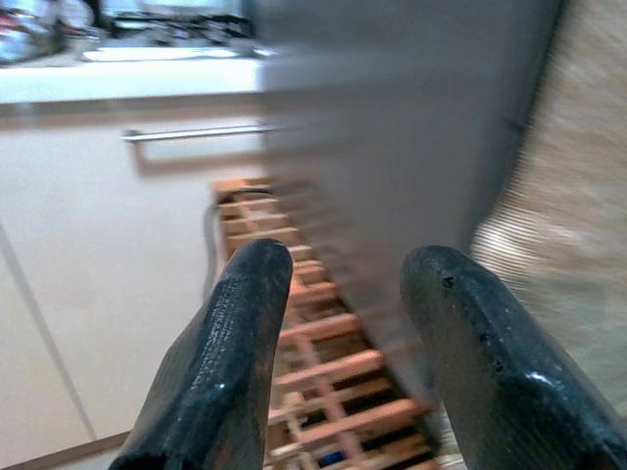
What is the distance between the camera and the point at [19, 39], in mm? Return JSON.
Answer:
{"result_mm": 558}
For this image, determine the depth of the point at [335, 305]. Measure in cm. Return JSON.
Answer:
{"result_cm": 40.5}
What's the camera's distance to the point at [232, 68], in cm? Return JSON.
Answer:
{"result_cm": 51.3}
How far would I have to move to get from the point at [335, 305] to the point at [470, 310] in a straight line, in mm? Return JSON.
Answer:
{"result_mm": 342}
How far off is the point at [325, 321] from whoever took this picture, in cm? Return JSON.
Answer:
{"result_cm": 36.5}
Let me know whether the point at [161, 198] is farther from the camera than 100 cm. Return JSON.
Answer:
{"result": false}
